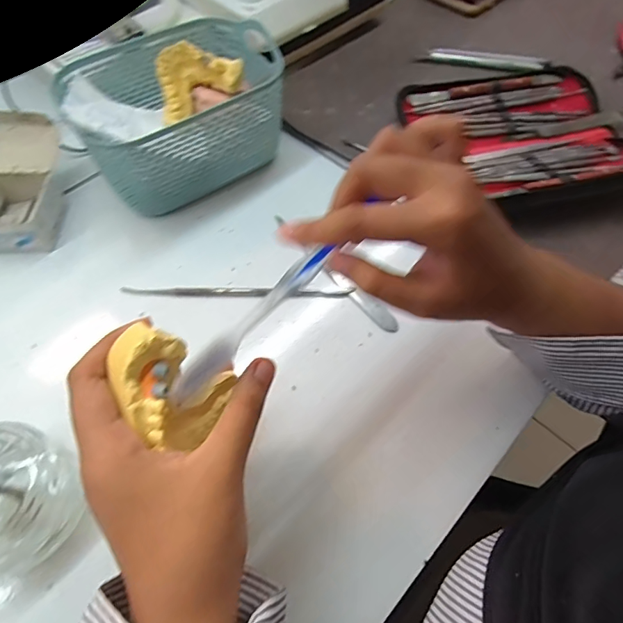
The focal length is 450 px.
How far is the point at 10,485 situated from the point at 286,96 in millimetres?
397

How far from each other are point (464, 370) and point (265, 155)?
251mm

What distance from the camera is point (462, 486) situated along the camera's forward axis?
27.6 centimetres

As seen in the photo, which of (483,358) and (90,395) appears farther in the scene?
(483,358)

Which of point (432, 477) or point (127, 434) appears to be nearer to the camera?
point (127, 434)

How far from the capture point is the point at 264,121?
1.208 ft

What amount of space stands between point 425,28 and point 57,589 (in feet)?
2.014

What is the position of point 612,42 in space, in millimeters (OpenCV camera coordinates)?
(340, -304, 506)

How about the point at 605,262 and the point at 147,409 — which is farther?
the point at 605,262

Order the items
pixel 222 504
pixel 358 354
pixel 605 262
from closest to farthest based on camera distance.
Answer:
pixel 222 504
pixel 358 354
pixel 605 262

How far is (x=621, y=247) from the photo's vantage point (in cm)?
37.7

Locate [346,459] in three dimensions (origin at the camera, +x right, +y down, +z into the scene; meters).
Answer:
(0.022, 0.094, 0.284)

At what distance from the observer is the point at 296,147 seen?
1.385 feet

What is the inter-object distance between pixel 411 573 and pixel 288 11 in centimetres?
47.5

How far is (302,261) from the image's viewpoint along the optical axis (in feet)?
0.731

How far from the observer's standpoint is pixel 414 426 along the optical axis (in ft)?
0.982

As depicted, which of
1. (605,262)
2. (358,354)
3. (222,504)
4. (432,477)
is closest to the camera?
(222,504)

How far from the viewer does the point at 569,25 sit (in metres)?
0.544

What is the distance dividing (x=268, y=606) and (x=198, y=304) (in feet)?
0.681

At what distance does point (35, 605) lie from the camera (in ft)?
0.786

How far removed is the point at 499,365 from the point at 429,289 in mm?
115

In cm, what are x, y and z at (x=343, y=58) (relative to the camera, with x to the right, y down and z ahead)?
(3.4, -27.5, 48.7)

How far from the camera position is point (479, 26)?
0.532 m
